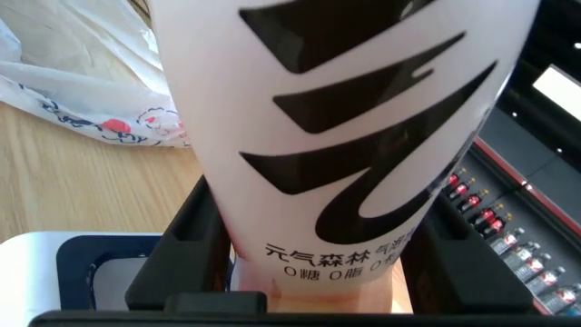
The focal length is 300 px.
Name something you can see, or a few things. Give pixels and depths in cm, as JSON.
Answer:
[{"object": "bottle", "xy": [363, 135], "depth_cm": 5.3}]

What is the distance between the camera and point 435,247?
0.255ft

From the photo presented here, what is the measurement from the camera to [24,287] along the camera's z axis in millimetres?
101

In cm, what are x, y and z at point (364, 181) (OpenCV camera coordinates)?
(1.5, 0.3, 6.0)

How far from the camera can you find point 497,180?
6.893 ft

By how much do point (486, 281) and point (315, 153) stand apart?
0.168ft

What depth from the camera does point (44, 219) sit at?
18.1 centimetres

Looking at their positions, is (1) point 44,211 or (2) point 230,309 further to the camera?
(1) point 44,211

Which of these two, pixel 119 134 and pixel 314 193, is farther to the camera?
pixel 119 134

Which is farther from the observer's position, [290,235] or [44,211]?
[44,211]

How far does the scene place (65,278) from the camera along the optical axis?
0.109m

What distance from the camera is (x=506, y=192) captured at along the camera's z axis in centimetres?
202.9

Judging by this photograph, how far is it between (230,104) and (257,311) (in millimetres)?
43

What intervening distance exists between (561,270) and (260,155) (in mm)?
2487

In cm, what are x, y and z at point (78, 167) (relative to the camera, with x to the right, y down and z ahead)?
(-16.4, 0.2, 23.2)

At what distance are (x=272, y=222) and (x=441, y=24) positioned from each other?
5.0 cm

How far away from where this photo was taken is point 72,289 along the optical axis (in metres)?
0.108

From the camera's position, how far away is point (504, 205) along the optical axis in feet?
6.434
